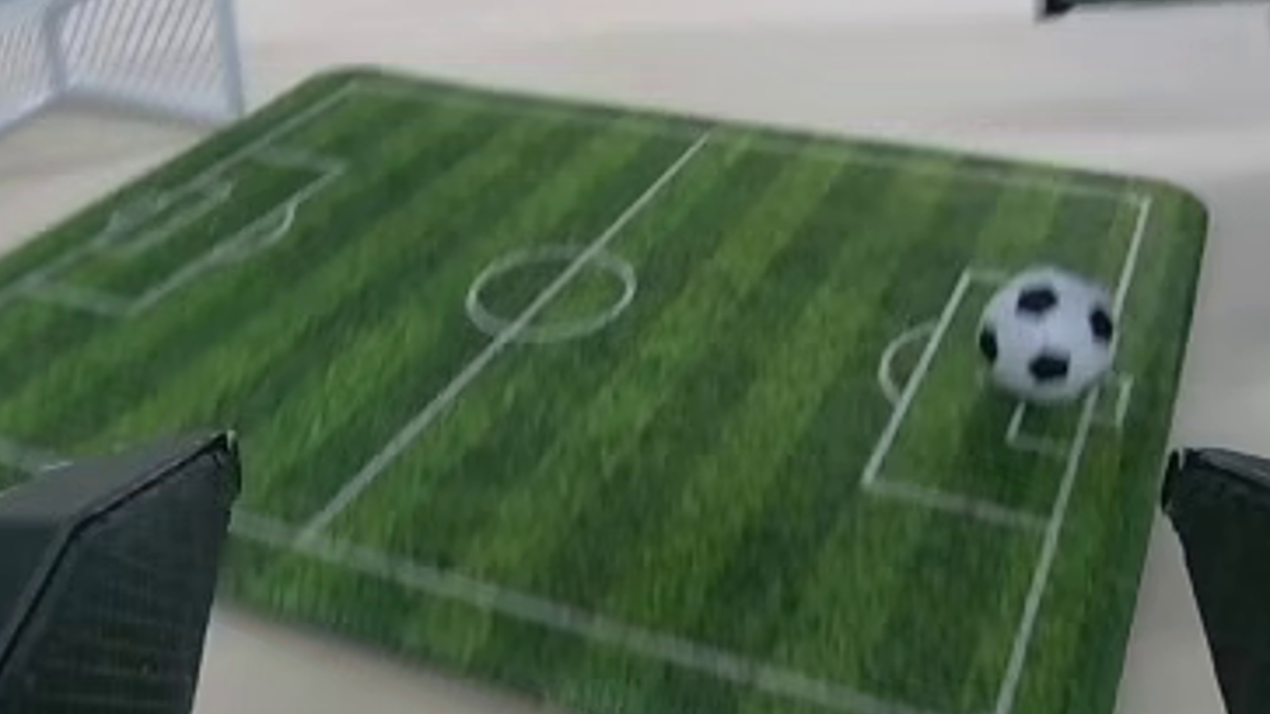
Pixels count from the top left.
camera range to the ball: 9.0 in
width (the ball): 0.9 in
